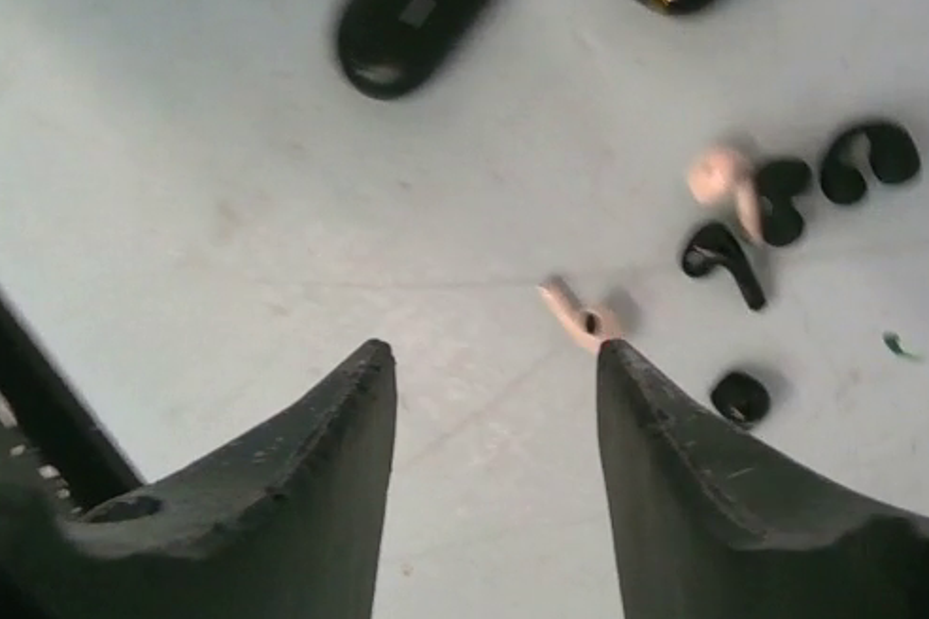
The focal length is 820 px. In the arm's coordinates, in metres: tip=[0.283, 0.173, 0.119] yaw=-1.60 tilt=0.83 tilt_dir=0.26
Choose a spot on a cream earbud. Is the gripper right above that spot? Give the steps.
Cream earbud: at (597, 321)
Going straight down, the gripper lands at: (606, 278)
Gap right in the image ≈ -0.004 m
Gap up in the image ≈ -0.014 m
Image right, in the arm's axes = (cos(yaw), sin(yaw)) = (cos(-1.60), sin(-1.60)) = (-0.029, -1.000)
Image up, in the arm's axes = (-sin(yaw), cos(yaw)) = (1.000, -0.029)
Move = gap right × image right + gap up × image up = -0.004 × (-0.029, -1.000) + (-0.014) × (1.000, -0.029) = (-0.014, 0.004) m
Target = tip + move = (0.283, 0.173) + (-0.014, 0.004) = (0.269, 0.177) m
Length of the move = √((-0.014)² + 0.004²) = 0.015 m
Lined up (within 0.02 m)? 0.015 < 0.02, so yes
